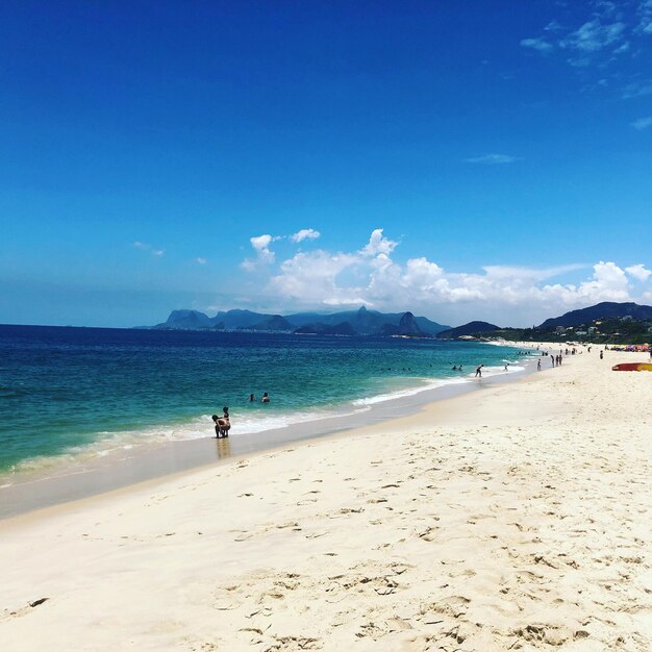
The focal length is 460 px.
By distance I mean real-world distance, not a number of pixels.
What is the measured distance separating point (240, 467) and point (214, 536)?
641 centimetres

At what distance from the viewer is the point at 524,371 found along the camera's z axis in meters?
62.8

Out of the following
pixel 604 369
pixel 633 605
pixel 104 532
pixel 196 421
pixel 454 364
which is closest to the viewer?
pixel 633 605

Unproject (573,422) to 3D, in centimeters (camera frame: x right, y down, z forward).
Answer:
(1039, 405, 1912)

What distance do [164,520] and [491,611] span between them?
6824mm

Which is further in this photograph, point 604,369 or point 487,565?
point 604,369

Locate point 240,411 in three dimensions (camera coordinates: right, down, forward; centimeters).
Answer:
(-508, 508, 2689)

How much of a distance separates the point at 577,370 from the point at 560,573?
187ft

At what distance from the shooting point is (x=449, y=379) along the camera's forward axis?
49.9 meters

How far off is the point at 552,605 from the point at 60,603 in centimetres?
577

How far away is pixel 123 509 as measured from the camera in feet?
34.6

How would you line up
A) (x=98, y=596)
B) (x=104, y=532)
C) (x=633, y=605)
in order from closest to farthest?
(x=633, y=605)
(x=98, y=596)
(x=104, y=532)

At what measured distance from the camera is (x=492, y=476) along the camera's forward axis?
32.6 ft

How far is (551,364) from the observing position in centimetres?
7644

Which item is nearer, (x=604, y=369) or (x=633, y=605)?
(x=633, y=605)

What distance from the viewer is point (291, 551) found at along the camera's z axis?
6770mm

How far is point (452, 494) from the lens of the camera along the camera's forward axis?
8.80 meters

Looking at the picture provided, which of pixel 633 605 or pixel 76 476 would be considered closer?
pixel 633 605

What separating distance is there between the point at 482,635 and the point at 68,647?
418 cm

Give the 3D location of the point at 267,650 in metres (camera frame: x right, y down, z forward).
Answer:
(-0.58, 3.19, 4.48)

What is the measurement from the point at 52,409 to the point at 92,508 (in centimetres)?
1665

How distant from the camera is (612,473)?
10.2 m

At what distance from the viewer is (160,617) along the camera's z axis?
204 inches
